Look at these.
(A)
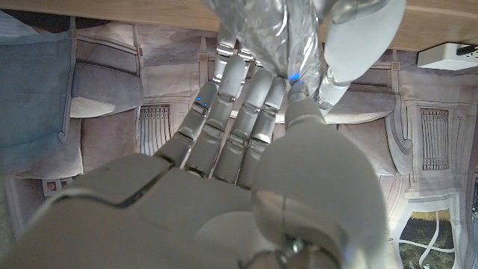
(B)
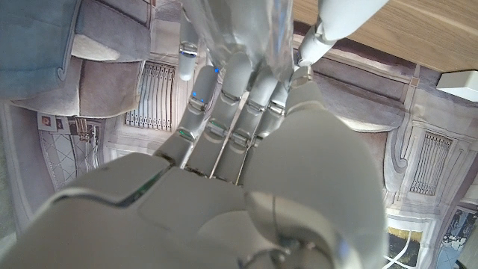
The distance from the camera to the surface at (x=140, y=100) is 49.5 centimeters.
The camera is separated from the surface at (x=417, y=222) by 55.2 centimeters.
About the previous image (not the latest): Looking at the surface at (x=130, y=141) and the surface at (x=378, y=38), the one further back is the surface at (x=130, y=141).
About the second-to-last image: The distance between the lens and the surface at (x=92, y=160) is 50.7 centimeters.
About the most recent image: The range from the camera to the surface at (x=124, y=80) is 49.9 centimeters.
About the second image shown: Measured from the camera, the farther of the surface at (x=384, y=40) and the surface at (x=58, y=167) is the surface at (x=58, y=167).
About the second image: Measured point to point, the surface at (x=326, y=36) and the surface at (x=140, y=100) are 51.9 centimeters apart.
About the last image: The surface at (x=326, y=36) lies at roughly 13.2 centimeters from the camera.
